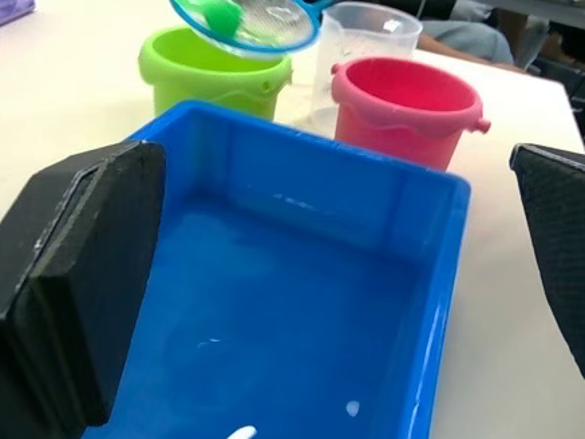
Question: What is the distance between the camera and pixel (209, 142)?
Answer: 36cm from the camera.

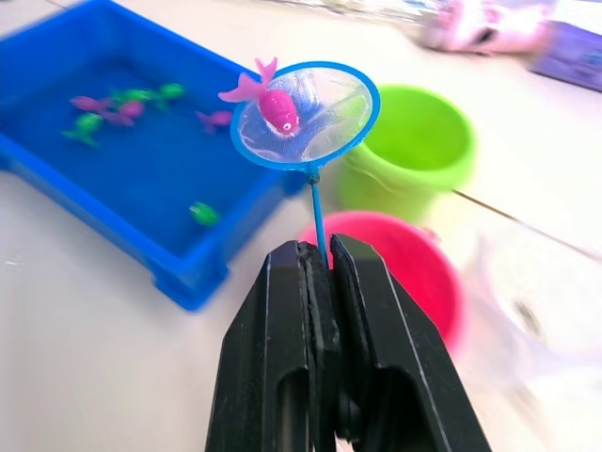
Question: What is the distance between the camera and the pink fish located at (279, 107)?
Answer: 18cm from the camera.

